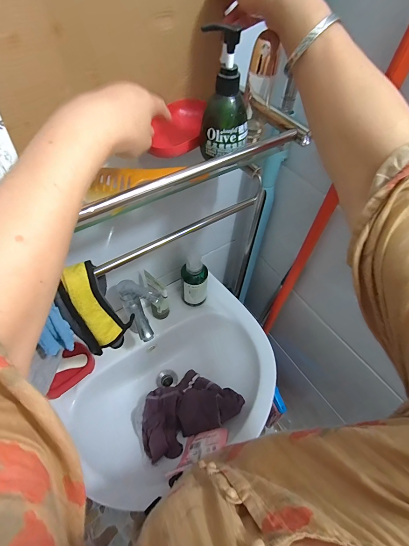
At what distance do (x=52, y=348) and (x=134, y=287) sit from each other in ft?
0.749

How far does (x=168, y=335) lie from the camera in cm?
82.1

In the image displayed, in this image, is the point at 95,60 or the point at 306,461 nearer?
the point at 306,461

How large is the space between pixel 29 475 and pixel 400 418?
258 mm

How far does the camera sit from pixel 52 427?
173mm

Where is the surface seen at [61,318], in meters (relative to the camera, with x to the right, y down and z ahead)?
(-0.204, 0.065, 0.396)

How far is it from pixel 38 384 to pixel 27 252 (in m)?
0.368

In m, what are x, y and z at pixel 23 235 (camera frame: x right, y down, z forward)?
(-0.119, -0.024, 0.182)

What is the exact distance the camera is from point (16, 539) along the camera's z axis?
128 millimetres

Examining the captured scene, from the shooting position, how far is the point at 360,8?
36.4cm

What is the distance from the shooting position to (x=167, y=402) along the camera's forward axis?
0.717 m

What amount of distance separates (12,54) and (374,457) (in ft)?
1.596

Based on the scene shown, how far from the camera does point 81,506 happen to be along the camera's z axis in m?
0.186

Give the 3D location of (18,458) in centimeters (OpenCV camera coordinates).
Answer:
(-10.0, 10.0, 14.9)

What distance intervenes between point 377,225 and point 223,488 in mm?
278

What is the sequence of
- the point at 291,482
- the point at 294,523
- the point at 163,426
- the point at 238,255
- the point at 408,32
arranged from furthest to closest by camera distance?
the point at 238,255 > the point at 163,426 > the point at 408,32 > the point at 291,482 > the point at 294,523

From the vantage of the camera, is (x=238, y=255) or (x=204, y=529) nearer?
(x=204, y=529)

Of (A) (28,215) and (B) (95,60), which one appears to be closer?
(A) (28,215)

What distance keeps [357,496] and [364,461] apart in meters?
0.024

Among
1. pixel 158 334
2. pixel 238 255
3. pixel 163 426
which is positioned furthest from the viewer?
pixel 238 255

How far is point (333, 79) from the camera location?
0.838 ft

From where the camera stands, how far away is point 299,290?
0.757 metres

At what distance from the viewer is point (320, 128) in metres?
0.283
